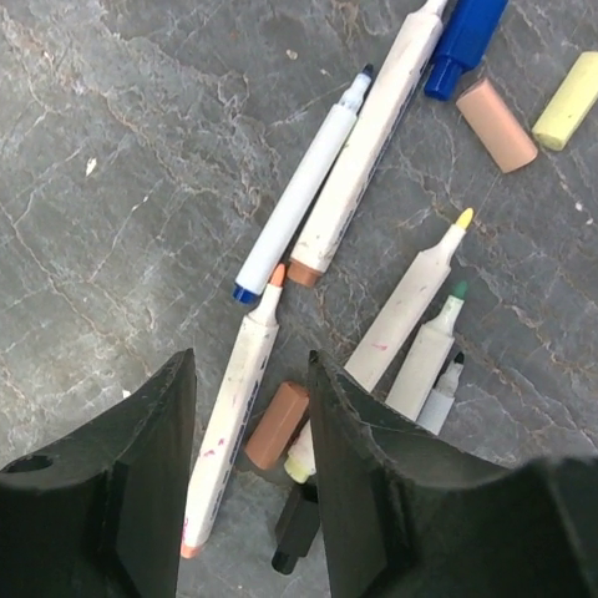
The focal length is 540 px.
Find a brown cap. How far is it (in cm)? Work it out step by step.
Pixel: (284, 416)
Endpoints: (255, 465), (301, 385)
Size in pixels = sqrt((301 - 255)^2 + (465 - 385)^2) = 92 px
True size: about 3.3 cm
Distance from the camera = focal length * true size / size in pixels = 540 * 3.3 / 92 = 19.4 cm
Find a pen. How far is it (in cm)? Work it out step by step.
Pixel: (335, 127)
Endpoints: (239, 301), (370, 65)
Size in pixels = sqrt((370 - 239)^2 + (301 - 65)^2) = 270 px
True size: about 8.7 cm
Distance from the camera = focal length * true size / size in pixels = 540 * 8.7 / 270 = 17.4 cm
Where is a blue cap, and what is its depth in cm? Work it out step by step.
Pixel: (460, 31)
Endpoints: (442, 36), (482, 54)
Size in pixels = sqrt((482 - 442)^2 + (54 - 36)^2) = 44 px
True size: about 1.3 cm
Distance from the camera = focal length * true size / size in pixels = 540 * 1.3 / 44 = 16.0 cm
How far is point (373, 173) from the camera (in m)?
0.178
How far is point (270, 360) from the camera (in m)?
0.195
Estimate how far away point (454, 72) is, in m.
0.169
